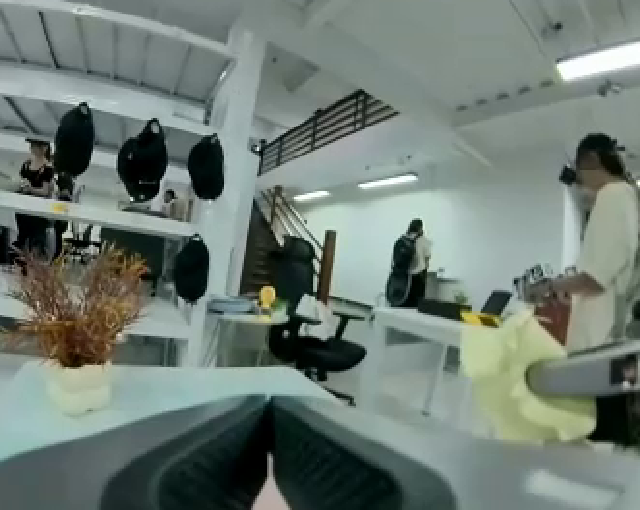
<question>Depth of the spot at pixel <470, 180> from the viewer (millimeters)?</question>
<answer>3991</answer>
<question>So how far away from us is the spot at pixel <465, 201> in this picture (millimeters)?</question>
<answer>4015</answer>
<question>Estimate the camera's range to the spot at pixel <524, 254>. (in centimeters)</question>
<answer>337.1</answer>
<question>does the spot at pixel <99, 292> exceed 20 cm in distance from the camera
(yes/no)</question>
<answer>yes</answer>
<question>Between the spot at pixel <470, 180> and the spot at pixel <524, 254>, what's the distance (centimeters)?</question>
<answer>125.7</answer>
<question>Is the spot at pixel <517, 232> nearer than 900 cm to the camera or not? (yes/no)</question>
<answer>yes</answer>
